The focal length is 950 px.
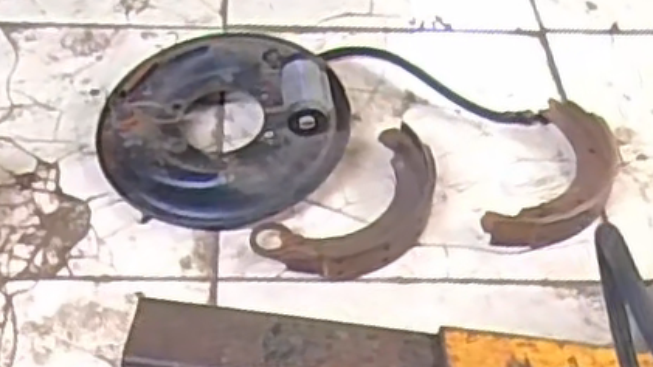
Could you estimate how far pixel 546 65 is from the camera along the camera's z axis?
1.172 meters

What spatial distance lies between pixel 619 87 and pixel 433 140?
0.835ft

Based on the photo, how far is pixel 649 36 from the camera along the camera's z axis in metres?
1.228

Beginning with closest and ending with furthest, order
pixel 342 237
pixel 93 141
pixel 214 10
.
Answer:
pixel 342 237 → pixel 93 141 → pixel 214 10

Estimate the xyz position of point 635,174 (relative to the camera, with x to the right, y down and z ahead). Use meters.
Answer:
(0.332, -0.009, 1.050)

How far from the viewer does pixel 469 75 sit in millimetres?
1143

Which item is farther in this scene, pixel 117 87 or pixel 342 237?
pixel 117 87

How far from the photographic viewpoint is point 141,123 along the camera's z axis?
1.006 meters

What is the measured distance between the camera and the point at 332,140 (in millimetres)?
999

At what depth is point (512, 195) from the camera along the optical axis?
1.030m

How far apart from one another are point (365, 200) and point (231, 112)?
19.6 centimetres

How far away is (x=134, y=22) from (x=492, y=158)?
47.0 centimetres

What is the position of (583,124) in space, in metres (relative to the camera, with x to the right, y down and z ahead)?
(0.276, -0.063, 1.046)

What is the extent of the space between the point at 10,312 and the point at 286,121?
0.338 metres

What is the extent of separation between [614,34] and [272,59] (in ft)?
1.502

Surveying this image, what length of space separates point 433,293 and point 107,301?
0.313 m

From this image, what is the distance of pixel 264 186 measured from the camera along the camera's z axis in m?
0.956

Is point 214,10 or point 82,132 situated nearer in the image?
point 82,132

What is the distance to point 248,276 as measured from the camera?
916 millimetres

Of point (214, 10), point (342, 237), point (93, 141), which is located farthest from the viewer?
point (214, 10)

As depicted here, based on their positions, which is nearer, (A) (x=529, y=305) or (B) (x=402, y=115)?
(A) (x=529, y=305)

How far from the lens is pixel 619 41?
1218 mm

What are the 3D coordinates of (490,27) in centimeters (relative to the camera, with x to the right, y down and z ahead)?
(20.6, -19.7, 122.2)
